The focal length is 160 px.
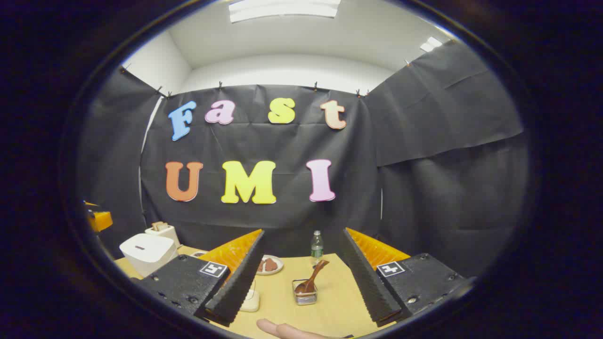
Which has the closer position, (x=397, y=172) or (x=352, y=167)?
(x=397, y=172)

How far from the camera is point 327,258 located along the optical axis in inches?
28.90

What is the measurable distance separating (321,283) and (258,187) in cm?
72.8

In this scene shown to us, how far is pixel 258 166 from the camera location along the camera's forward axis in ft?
3.157

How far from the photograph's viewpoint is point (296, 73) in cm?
123.8

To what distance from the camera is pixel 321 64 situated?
53.69 inches

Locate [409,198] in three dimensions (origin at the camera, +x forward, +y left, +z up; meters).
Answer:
(0.755, -0.661, -0.182)

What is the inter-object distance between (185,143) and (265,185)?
684mm

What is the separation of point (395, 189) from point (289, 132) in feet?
2.834

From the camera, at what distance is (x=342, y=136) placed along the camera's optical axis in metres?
1.080

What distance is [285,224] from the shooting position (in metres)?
0.906

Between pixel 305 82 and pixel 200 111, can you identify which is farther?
pixel 305 82

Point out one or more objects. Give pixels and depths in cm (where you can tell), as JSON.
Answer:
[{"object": "brown wooden spoon", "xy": [312, 278], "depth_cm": 39.4}, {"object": "small wire chopstick holder", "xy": [305, 297]}, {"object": "rice cooker", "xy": [147, 252]}, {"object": "water bottle", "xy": [317, 247]}]

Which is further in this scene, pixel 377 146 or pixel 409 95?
pixel 377 146

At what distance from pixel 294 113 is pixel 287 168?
49.4 cm

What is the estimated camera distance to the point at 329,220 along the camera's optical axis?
3.119 ft

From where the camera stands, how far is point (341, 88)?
128.7cm

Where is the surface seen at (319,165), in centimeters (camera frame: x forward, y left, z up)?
(100.8, -11.1, 5.1)
